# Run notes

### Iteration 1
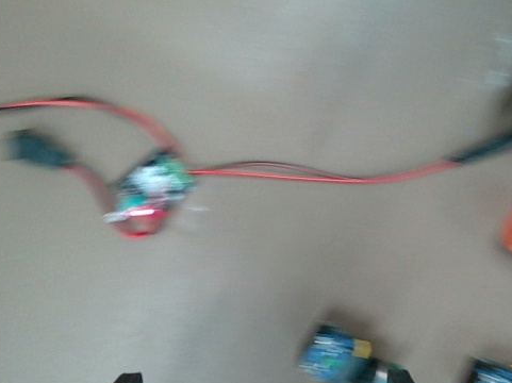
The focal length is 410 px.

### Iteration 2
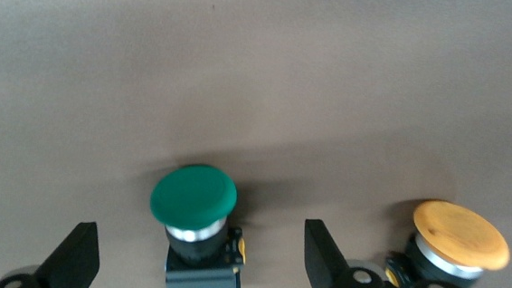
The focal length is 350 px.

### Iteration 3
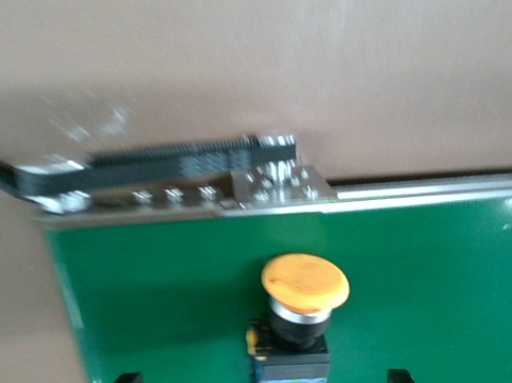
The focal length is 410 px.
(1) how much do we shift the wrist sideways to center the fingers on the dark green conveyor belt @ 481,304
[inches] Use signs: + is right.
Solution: 4.7
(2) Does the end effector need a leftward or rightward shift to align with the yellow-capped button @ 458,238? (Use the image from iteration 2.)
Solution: right
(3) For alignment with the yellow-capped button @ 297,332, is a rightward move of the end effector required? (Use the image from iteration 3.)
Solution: Yes
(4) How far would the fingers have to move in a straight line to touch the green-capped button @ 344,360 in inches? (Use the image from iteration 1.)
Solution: 6.3
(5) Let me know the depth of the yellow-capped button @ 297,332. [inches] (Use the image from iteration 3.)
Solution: 7.7
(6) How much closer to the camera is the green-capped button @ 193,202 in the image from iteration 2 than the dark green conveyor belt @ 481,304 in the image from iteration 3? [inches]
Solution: 3.3
